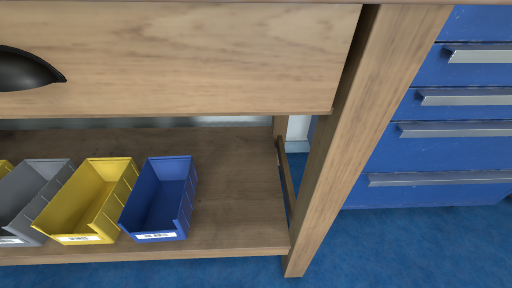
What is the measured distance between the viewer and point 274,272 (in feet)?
2.412

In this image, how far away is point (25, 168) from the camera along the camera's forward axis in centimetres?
64.8

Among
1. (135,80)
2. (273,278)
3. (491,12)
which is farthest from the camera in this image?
(273,278)

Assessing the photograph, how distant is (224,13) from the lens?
183 millimetres

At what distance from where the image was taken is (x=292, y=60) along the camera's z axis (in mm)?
214

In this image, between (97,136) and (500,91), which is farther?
(97,136)

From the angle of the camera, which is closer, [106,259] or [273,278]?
[106,259]

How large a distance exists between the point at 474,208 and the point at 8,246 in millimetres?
1793

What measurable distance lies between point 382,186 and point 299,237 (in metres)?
0.406

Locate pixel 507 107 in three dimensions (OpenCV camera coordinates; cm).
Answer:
(62.9, -9.1, 49.1)

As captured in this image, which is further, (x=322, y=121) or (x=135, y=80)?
(x=322, y=121)

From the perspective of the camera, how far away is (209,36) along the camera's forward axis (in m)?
0.196

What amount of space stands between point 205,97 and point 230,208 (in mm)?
502

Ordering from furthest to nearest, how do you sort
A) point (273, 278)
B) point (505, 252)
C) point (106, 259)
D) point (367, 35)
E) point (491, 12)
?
point (505, 252), point (273, 278), point (106, 259), point (491, 12), point (367, 35)

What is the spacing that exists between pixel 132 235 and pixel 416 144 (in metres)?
0.836

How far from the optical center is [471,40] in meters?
0.382

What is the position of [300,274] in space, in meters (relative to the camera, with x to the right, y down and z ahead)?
(0.159, 0.467, 0.703)

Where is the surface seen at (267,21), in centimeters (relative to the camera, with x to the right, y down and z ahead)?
(1.1, -11.8, 18.9)

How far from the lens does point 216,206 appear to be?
66.5 cm

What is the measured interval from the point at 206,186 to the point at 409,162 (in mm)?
681

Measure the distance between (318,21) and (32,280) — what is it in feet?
3.873

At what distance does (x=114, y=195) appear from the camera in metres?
0.570

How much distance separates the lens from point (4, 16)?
7.02 inches
